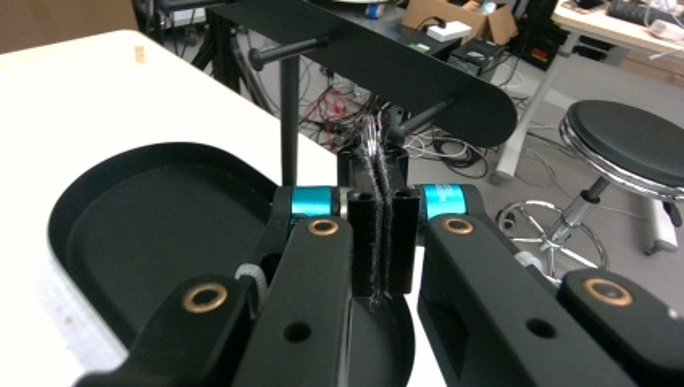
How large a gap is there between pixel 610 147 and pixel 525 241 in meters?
0.552

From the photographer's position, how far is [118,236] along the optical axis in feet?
0.914

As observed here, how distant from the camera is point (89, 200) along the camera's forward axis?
291mm

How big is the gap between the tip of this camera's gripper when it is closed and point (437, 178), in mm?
1369

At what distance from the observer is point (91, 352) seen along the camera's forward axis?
0.219 meters

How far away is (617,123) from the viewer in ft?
2.542

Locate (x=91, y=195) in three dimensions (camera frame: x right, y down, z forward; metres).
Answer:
(-0.210, 0.002, 0.291)

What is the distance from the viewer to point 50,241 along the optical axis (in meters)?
0.243

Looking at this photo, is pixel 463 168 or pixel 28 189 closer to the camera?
pixel 28 189

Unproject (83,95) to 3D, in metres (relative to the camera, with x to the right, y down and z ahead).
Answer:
(-0.306, -0.115, 0.412)

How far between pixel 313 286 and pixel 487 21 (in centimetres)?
246.4

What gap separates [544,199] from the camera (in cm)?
141.1

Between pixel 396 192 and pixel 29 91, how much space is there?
1.655 feet

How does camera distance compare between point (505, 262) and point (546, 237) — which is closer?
point (505, 262)

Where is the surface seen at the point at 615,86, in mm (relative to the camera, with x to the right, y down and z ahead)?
(1338, -522, 1699)

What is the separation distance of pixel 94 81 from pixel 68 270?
29.6 cm

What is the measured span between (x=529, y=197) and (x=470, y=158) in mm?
288

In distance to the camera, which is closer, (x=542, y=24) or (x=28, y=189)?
(x=28, y=189)

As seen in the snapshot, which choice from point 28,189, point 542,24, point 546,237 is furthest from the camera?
point 542,24

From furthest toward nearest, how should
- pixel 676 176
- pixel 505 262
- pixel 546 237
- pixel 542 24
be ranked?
pixel 542 24 > pixel 546 237 > pixel 676 176 > pixel 505 262

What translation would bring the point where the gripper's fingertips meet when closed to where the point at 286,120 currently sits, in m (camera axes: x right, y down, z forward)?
(-0.042, -0.051, 0.102)

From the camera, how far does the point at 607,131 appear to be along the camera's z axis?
73.8 centimetres

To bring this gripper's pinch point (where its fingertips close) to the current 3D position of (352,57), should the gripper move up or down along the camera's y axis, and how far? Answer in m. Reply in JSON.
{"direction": "up", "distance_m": 0.067}

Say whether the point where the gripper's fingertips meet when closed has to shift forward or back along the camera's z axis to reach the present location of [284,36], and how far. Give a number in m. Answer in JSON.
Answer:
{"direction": "forward", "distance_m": 0.059}

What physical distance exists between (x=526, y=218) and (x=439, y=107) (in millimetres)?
1297

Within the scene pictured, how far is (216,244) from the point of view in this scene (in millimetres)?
285

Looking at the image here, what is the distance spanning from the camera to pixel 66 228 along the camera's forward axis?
0.878 feet
